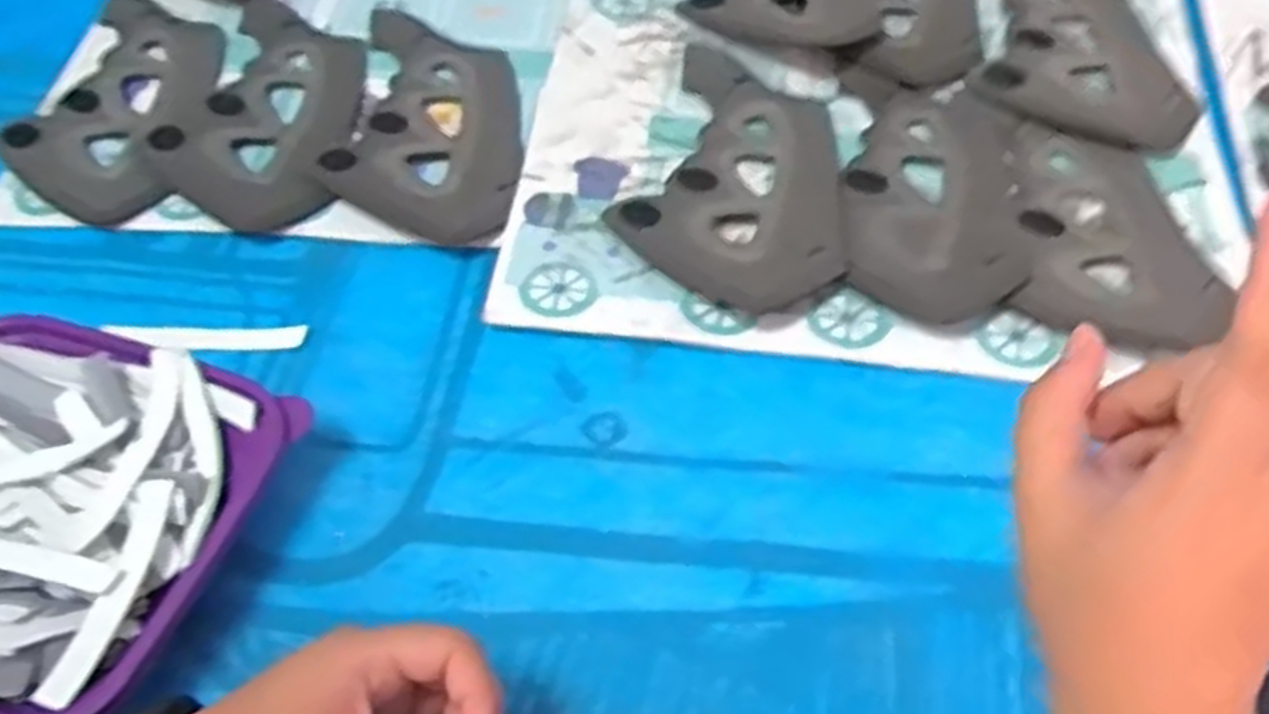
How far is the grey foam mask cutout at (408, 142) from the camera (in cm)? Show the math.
Endpoints: (471, 45), (402, 232)
Actual size ≈ 11.7 cm
Size in the image = √((471 - 402)² + (232 - 45)²) = 199 px
Focal length ≈ 1080 px
Distance = focal length × actual size / size in the image = 1080 × 11.7 / 199 = 63.5 cm
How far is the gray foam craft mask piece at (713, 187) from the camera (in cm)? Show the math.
Endpoints: (621, 201), (813, 296)
Actual size ≈ 11.8 cm
Size in the image = √((813 - 621)² + (296 - 201)²) = 214 px
Distance = focal length × actual size / size in the image = 1080 × 11.8 / 214 = 59.6 cm
